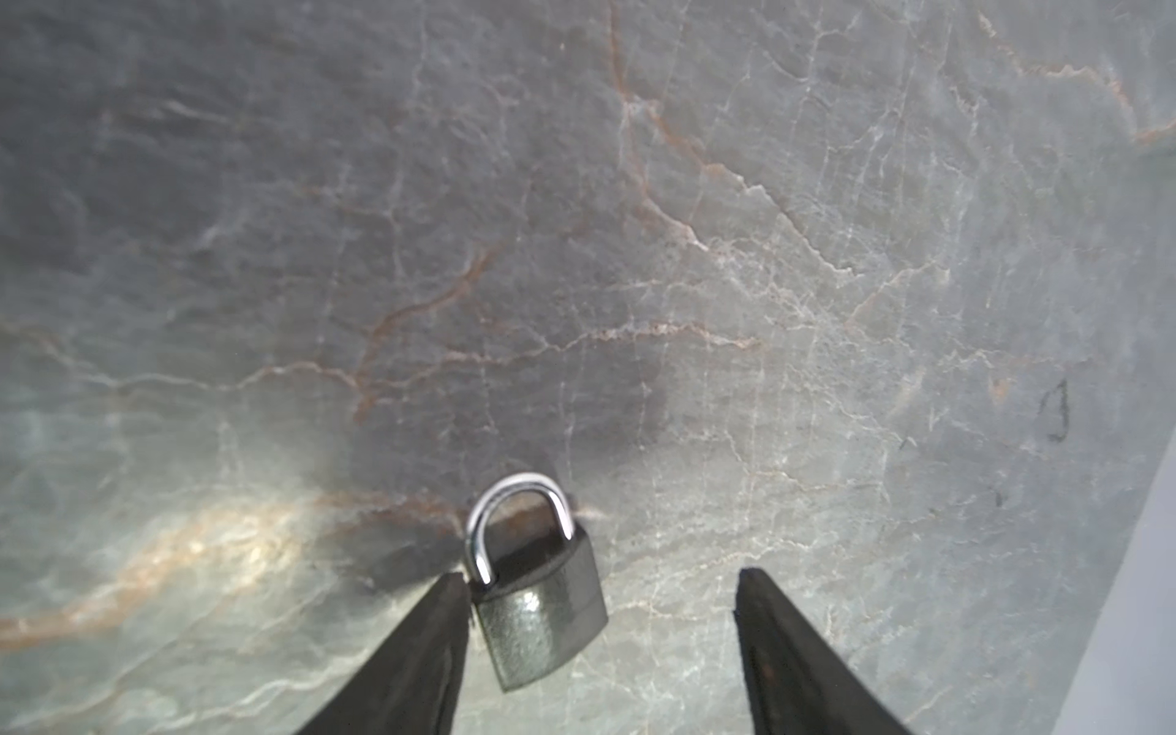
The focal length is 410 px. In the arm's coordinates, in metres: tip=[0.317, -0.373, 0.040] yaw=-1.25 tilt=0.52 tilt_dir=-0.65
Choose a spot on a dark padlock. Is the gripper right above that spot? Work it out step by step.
Dark padlock: at (536, 598)
Where the gripper would land: (561, 553)
Offset right in the image ≈ -0.009 m
Offset up in the image ≈ -0.007 m
Image right, in the arm's axes = (cos(yaw), sin(yaw)) = (cos(-1.25), sin(-1.25)) = (0.315, -0.949)
Image up, in the arm's axes = (-sin(yaw), cos(yaw)) = (0.949, 0.315)
Move = offset right * image right + offset up * image up = -0.009 * (0.315, -0.949) + (-0.007) * (0.949, 0.315) = (-0.009, 0.006) m
Goal = tip + move = (0.317, -0.373) + (-0.009, 0.006) = (0.308, -0.367) m
Length of the move = sqrt((-0.009)^2 + 0.006^2) = 0.011 m
Lined up (within 0.02 m)? 0.011 < 0.02, so yes
